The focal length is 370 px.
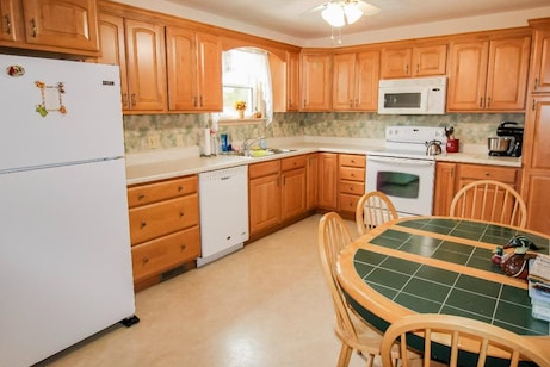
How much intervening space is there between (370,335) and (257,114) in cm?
344

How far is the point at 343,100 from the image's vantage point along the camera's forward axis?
475 cm

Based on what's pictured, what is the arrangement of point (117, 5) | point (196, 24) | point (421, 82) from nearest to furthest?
1. point (117, 5)
2. point (196, 24)
3. point (421, 82)

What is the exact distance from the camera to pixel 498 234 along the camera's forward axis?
1.97m

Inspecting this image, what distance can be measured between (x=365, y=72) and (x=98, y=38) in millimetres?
3069

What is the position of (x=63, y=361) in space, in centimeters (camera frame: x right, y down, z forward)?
(-121, 103, 222)

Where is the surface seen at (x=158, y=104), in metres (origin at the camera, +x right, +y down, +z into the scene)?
(-0.99, -0.68, 3.20)

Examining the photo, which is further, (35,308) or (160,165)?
(160,165)

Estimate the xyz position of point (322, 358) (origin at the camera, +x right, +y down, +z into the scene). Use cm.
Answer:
(28, 101, 218)

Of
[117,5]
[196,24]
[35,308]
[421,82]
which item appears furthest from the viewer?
[421,82]

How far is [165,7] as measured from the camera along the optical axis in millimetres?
3337

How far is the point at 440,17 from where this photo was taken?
3844 millimetres

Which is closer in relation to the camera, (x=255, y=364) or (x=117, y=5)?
(x=255, y=364)

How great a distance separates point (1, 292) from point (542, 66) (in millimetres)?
4288

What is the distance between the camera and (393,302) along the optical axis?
4.21 feet

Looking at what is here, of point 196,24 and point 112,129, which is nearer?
point 112,129

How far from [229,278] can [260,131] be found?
2.16 meters

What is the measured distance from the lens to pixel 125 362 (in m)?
2.19

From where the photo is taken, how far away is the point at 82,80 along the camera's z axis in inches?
83.8

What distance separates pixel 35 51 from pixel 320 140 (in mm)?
3721

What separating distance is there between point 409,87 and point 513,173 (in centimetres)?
141

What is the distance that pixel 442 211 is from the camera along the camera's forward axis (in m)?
3.97

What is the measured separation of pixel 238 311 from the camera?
2.70 meters
